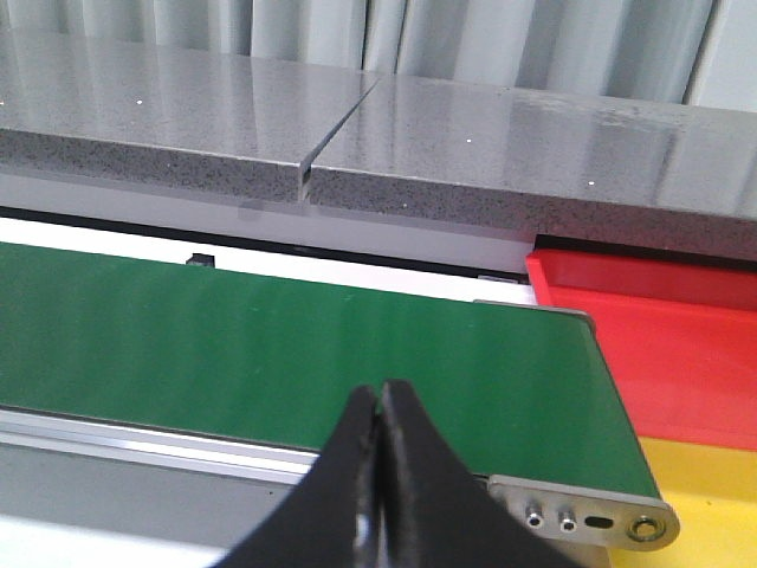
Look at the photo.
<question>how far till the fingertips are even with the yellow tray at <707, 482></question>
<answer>about 0.177 metres</answer>
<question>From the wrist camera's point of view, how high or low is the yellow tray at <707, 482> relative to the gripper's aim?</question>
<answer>down by 0.162 metres</answer>
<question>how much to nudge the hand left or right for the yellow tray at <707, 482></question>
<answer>right by 0.187 metres</answer>
